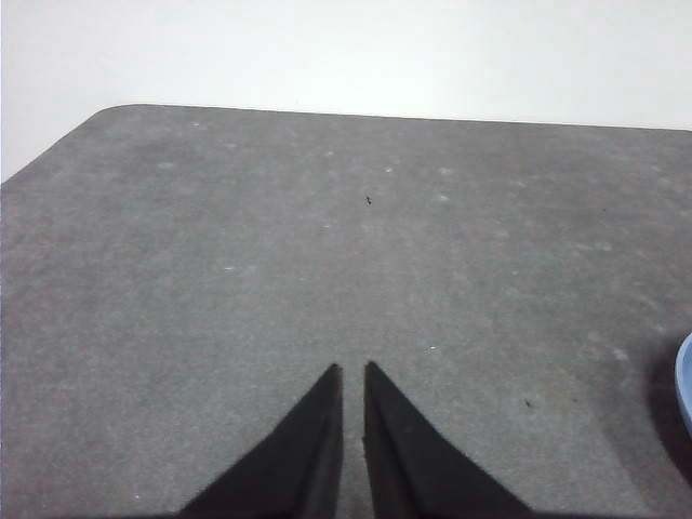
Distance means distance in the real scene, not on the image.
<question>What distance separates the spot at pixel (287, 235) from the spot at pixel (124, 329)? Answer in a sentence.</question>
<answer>The 3D distance between the spot at pixel (287, 235) and the spot at pixel (124, 329) comes to 15.2 cm.</answer>
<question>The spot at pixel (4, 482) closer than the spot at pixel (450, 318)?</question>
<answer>Yes.</answer>
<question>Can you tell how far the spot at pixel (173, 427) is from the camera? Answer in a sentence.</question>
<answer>The distance from the camera to the spot at pixel (173, 427) is 24.8 cm.</answer>
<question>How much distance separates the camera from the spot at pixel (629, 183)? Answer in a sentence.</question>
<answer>Measured from the camera, the spot at pixel (629, 183) is 56.0 cm away.</answer>
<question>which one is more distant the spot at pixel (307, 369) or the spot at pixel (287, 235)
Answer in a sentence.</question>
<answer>Of the spot at pixel (307, 369) and the spot at pixel (287, 235), the camera is farther from the spot at pixel (287, 235).</answer>
